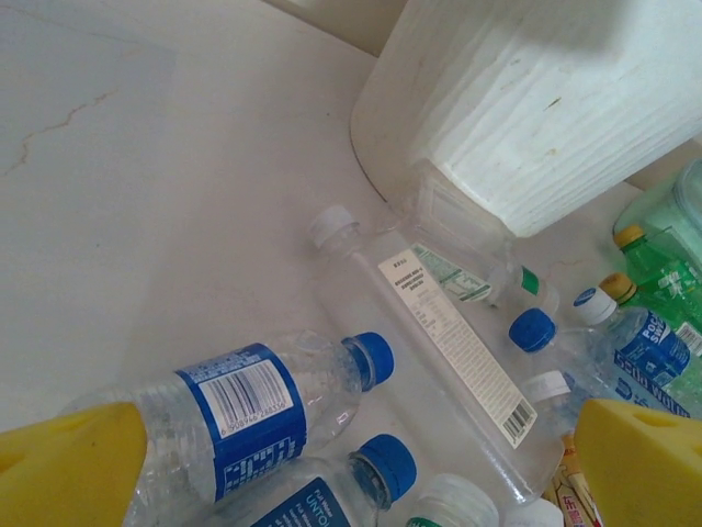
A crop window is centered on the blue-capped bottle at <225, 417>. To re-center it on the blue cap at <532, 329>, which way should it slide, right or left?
right
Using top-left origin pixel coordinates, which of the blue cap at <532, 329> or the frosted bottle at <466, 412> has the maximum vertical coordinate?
the frosted bottle
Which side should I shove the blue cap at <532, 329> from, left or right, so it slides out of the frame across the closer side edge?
left
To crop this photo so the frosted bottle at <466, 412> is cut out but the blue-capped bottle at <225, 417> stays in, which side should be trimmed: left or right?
right
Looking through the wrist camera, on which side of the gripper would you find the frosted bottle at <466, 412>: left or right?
right
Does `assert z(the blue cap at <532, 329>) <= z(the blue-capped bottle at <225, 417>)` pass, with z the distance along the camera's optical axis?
no
